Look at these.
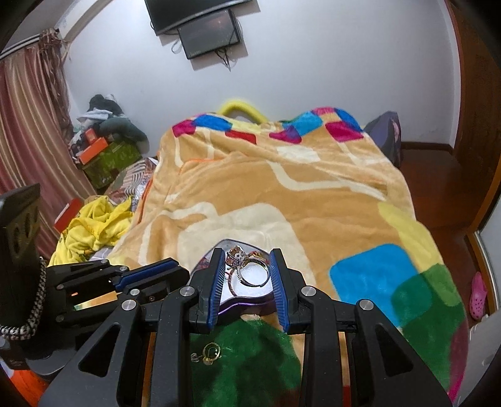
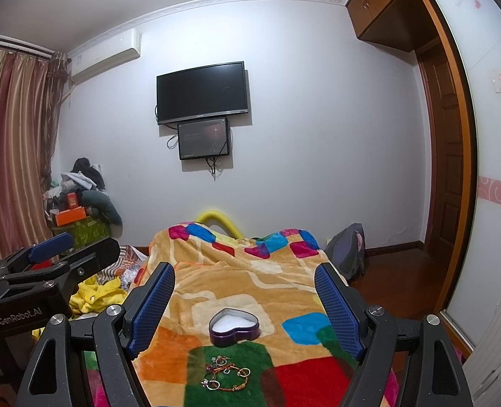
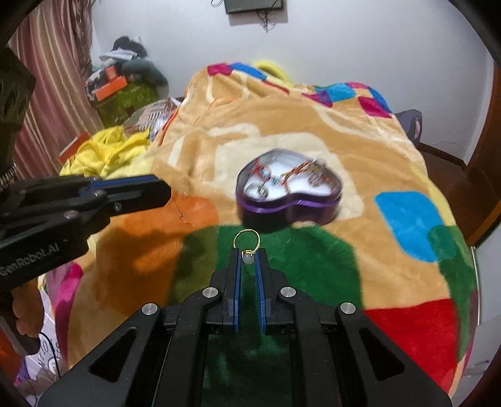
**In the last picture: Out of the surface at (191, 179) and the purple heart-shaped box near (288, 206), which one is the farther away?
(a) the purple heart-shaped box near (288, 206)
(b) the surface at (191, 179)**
(b)

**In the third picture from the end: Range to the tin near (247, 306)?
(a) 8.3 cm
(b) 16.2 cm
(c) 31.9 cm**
(b)

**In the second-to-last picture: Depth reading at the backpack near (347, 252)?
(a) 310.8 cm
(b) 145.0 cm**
(b)

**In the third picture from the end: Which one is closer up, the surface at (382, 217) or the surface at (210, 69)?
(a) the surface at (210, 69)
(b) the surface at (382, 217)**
(b)

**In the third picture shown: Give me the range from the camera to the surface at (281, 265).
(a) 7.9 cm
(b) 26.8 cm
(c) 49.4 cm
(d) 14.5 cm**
(d)

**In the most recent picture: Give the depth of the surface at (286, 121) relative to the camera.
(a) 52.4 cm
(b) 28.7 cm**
(b)

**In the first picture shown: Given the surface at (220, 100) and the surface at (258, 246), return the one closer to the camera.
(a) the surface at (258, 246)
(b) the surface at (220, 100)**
(a)

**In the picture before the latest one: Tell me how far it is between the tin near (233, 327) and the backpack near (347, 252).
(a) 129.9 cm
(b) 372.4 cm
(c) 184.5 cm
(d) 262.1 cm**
(a)

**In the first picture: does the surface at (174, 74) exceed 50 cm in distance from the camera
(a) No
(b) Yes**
(b)

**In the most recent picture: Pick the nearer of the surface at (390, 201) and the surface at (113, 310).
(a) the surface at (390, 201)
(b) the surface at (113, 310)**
(b)

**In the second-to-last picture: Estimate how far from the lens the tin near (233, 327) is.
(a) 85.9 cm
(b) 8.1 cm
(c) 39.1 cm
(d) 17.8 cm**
(c)

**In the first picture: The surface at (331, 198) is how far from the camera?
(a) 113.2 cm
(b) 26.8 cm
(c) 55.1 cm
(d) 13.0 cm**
(b)

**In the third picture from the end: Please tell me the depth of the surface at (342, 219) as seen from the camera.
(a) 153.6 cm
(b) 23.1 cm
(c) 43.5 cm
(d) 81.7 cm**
(b)

